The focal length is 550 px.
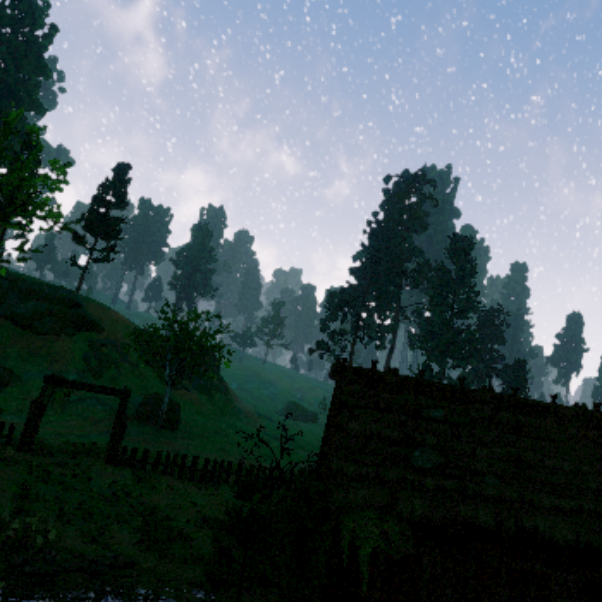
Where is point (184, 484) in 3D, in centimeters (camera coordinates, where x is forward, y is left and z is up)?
(2923, 577, -947)

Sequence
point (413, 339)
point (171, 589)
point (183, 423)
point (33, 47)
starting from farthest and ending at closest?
point (33, 47) → point (413, 339) → point (183, 423) → point (171, 589)

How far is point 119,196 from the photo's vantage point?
67.9 m

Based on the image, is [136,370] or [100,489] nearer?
[100,489]

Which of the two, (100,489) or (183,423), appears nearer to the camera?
(100,489)

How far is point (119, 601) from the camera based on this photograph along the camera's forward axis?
636 inches

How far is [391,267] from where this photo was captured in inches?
2892

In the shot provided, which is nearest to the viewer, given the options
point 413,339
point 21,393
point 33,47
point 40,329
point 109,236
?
point 21,393

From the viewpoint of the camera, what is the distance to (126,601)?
16358 mm

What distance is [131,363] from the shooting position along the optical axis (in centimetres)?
5974

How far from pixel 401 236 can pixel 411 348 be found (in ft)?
53.1

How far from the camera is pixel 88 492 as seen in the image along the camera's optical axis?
24.3 meters

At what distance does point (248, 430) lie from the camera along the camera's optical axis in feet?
188

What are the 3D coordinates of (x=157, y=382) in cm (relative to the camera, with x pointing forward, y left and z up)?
(6020, 1459, -868)

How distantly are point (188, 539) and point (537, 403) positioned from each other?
48.7 ft

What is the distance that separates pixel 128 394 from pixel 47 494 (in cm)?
710

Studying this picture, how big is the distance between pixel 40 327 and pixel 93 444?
24.7 meters

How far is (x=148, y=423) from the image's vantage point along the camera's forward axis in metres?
46.6

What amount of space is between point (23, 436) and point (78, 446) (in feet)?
20.2

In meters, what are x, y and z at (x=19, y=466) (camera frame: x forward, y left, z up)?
(24.00, 11.14, -6.77)

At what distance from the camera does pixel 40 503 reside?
22388mm

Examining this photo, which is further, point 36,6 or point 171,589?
point 36,6

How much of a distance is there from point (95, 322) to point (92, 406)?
13.6m
